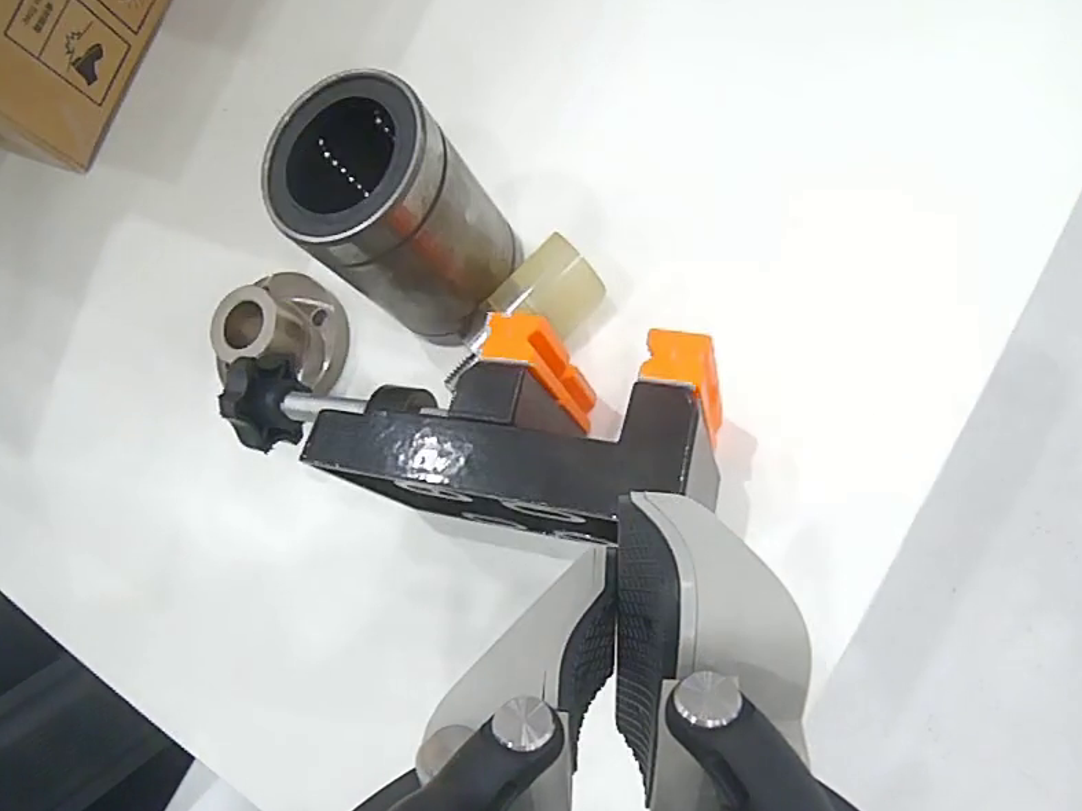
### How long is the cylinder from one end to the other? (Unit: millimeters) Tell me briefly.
I'd put the cylinder at 80 millimetres.

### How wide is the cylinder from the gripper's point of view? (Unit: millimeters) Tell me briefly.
Roughly 47 millimetres.

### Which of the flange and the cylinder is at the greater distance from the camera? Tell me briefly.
I think the flange.

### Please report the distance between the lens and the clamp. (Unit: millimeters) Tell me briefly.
Depth: 162 millimetres.

